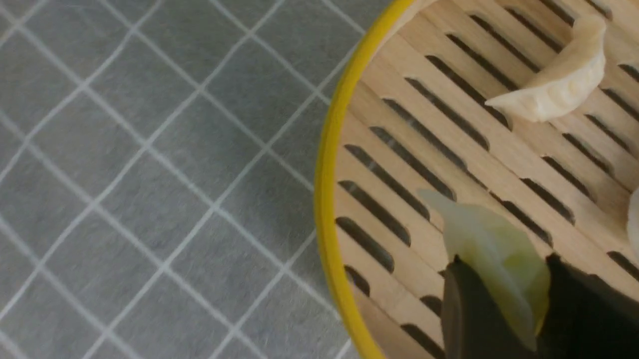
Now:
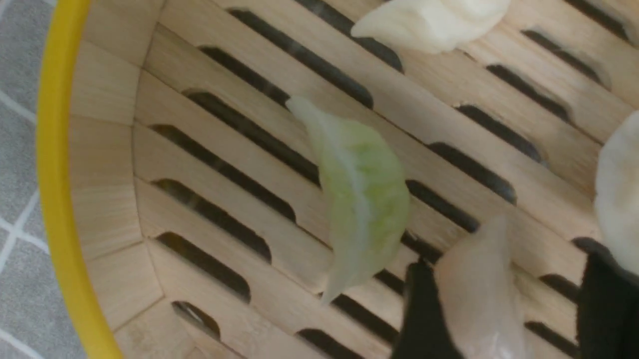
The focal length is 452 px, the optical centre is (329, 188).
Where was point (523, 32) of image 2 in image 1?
[585, 115]
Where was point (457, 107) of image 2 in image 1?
[542, 157]
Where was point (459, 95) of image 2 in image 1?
[544, 150]
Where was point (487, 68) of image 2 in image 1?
[562, 134]
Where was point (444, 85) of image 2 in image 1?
[535, 142]
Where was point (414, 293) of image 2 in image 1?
on the gripper
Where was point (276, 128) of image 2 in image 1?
[424, 156]
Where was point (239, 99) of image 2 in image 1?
[402, 134]
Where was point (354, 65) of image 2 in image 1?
[480, 122]
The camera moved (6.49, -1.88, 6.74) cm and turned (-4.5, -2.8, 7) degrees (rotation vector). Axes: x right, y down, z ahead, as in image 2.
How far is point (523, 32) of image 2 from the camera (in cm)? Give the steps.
Match in image 1: (585, 115)
Lens distortion: small
With the camera's turn undone = (585, 115) rotated by (4.5, 2.8, -7) degrees = (607, 42)
Parallax in x = 607 - 523 = 84 px
Pixels from centre = 607 - 329 = 278 px
Depth = (focal length * move right - pixels from centre * move ahead) / parallax = (452 * 6.49 - 278 * 6.74) / 84 = (2933.48 - 1873.72) / 84 = 1059.76 / 84 = 12.6 cm
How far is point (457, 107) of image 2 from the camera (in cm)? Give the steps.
Match in image 1: (542, 157)
Lens distortion: small
With the camera's turn undone = (542, 157) rotated by (4.5, 2.8, -7) degrees = (564, 92)
Parallax in x = 564 - 457 = 107 px
Pixels from centre = 564 - 329 = 235 px
Depth = (focal length * move right - pixels from centre * move ahead) / parallax = (452 * 6.49 - 235 * 6.74) / 107 = (2933.48 - 1583.9) / 107 = 1349.58 / 107 = 12.6 cm
